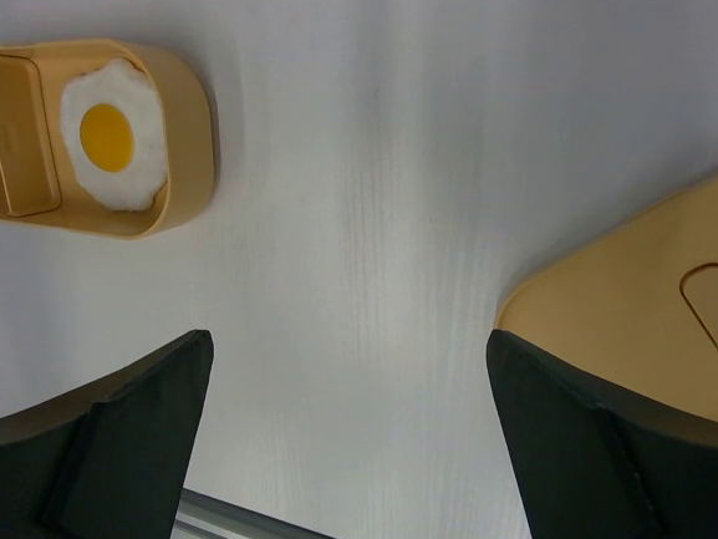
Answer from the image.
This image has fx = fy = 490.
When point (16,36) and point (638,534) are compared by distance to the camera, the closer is point (638,534).
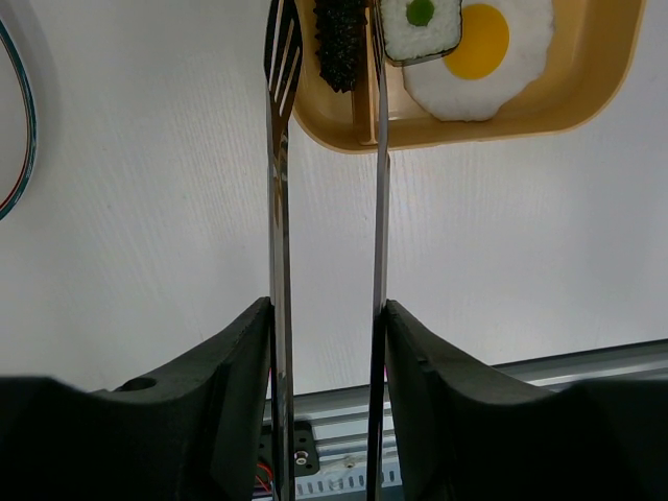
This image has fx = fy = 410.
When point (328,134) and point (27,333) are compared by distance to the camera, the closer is point (328,134).
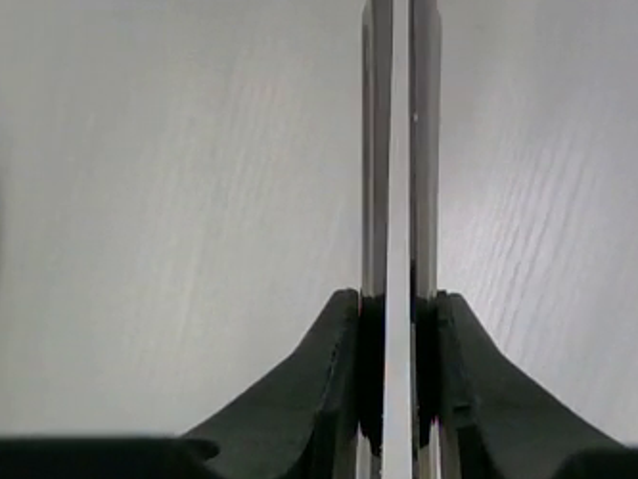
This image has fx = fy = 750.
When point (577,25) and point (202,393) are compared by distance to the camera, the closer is point (577,25).
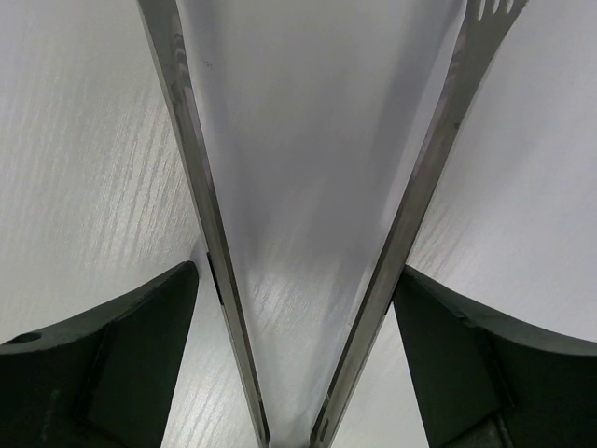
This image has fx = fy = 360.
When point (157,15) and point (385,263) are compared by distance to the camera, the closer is point (157,15).
